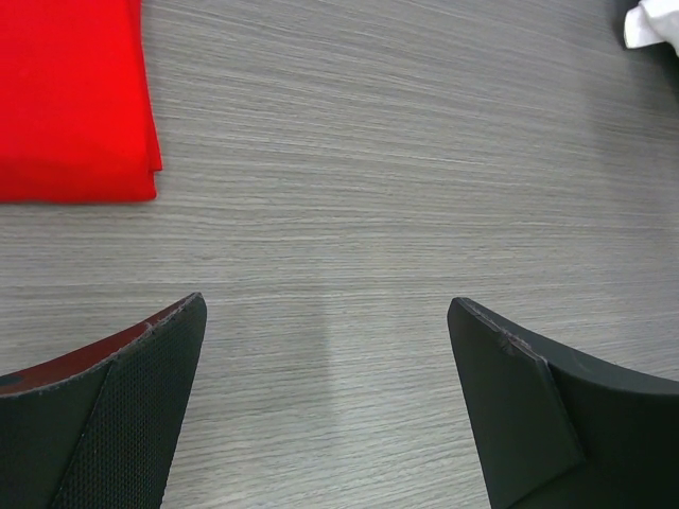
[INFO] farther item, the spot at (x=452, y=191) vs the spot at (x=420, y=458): the spot at (x=452, y=191)
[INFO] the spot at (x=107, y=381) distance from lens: 85 millimeters
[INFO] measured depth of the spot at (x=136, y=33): 233 millimeters
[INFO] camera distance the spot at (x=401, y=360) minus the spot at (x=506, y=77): -129 millimeters
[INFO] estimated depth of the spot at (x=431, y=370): 268 millimeters
